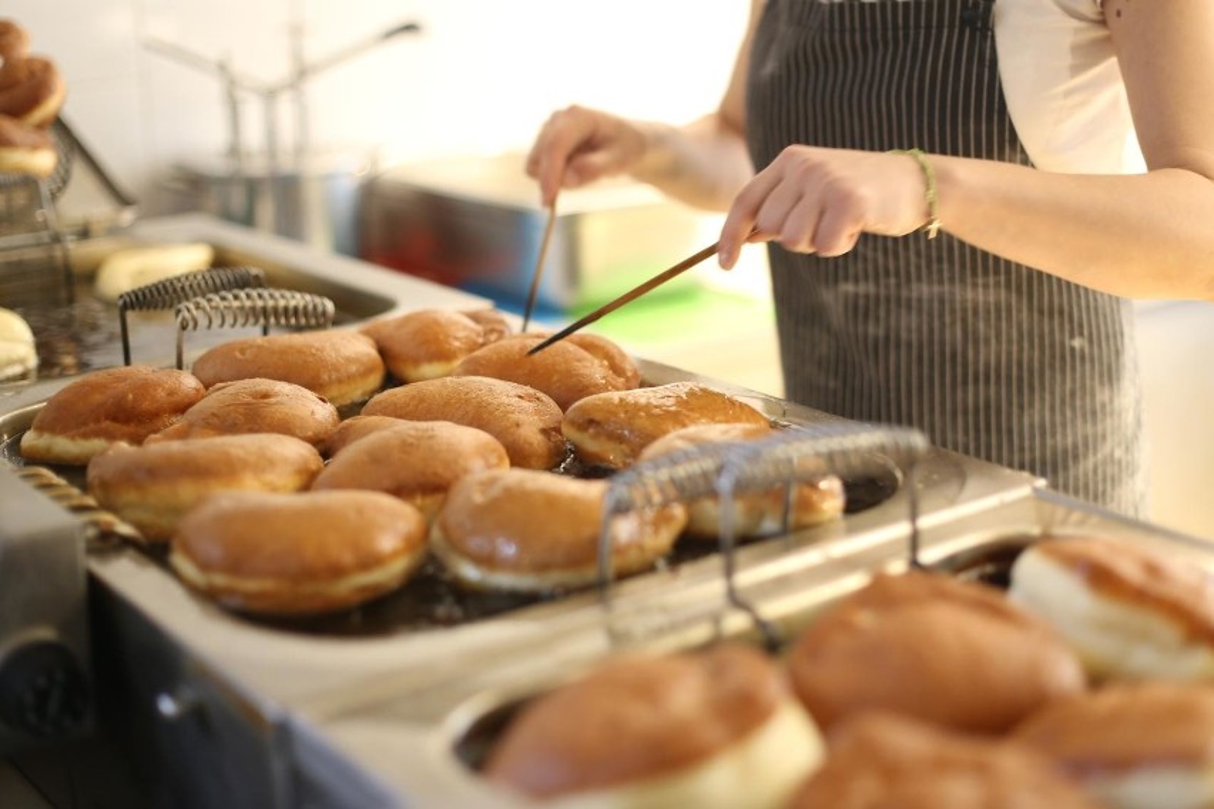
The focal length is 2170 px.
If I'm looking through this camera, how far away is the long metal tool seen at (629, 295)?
1.143 m
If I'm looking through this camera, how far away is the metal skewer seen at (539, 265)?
1.275 m
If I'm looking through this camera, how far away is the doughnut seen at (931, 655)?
0.827 m
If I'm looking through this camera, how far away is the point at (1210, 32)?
1.157 m
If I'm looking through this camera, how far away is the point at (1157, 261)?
1.144 m
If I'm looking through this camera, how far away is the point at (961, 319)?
1.348 m
